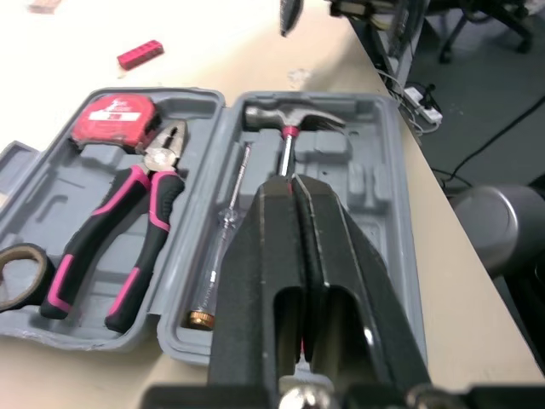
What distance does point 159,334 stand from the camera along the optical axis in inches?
6.17

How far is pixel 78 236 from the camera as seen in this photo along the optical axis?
18.8 centimetres

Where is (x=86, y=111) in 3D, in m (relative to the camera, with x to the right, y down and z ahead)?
(-0.147, -0.073, 0.260)

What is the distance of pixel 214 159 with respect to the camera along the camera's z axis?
0.225 metres

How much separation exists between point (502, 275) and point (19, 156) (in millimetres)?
449

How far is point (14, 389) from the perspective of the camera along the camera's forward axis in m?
0.172

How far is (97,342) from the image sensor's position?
0.159 meters

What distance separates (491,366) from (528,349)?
0.020 meters

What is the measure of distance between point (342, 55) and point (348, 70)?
0.031m

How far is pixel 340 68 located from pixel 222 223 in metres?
0.227

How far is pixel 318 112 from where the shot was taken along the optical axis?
9.61 inches

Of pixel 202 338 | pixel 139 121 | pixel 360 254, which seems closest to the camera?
pixel 360 254

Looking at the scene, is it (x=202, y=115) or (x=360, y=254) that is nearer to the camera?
(x=360, y=254)

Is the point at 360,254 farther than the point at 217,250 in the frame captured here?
No

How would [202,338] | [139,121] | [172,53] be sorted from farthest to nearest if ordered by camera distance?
[172,53] > [139,121] > [202,338]

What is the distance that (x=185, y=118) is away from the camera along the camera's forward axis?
10.69 inches

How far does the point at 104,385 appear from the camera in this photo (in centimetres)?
16.7

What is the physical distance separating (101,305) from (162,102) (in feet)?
0.524

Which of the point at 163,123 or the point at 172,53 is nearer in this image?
the point at 163,123

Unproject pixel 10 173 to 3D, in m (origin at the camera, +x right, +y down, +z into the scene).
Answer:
(-0.205, -0.024, 0.258)

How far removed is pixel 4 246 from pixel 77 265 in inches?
2.54

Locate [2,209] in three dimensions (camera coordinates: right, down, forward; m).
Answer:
(-0.172, 0.004, 0.211)

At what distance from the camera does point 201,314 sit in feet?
0.537
